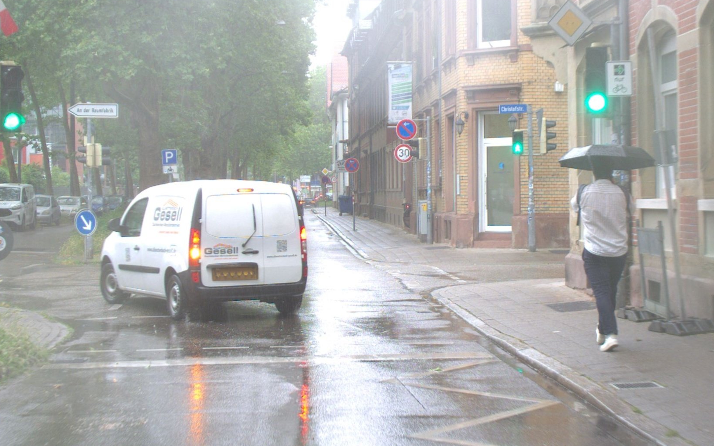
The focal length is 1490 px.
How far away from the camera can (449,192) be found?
1716 inches

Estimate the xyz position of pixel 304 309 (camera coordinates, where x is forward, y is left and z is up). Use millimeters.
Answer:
(19403, 685, -1128)

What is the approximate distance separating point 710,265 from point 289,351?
5.82 m

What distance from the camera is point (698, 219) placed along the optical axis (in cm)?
1598

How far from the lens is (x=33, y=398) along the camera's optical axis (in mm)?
11763

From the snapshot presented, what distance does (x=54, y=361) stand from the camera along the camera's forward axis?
1459cm

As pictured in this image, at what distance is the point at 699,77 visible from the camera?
52.2 feet

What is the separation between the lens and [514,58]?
36315 millimetres

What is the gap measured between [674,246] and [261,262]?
5172 millimetres

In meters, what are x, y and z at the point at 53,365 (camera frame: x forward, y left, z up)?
(14.41, 2.95, -1.37)

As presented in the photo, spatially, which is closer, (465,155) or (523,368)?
(523,368)

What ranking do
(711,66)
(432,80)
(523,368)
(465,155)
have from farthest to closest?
(432,80) > (465,155) > (711,66) > (523,368)

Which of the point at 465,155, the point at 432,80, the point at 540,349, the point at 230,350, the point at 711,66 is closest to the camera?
the point at 540,349

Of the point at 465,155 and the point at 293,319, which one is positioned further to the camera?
the point at 465,155

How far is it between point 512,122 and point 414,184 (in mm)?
16008

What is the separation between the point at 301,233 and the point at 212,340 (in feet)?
5.85

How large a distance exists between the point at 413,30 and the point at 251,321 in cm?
3949

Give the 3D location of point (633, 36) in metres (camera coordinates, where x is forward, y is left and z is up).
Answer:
(17.85, -3.31, 2.23)

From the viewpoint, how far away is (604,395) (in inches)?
440

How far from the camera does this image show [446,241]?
135 ft

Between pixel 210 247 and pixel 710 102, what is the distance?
6582 millimetres

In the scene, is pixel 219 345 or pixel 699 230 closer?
pixel 699 230

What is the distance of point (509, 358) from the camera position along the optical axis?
14462mm
